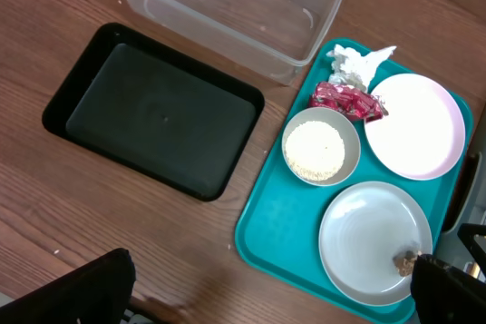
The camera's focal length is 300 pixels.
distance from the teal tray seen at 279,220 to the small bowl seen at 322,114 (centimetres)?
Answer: 17.7 centimetres
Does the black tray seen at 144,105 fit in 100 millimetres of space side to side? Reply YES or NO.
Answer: NO
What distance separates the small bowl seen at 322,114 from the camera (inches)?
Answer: 18.1 inches
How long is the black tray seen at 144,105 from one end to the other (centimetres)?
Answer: 27.3 centimetres
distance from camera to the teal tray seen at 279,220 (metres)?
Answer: 0.455 metres
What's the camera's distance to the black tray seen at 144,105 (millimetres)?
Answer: 457 millimetres
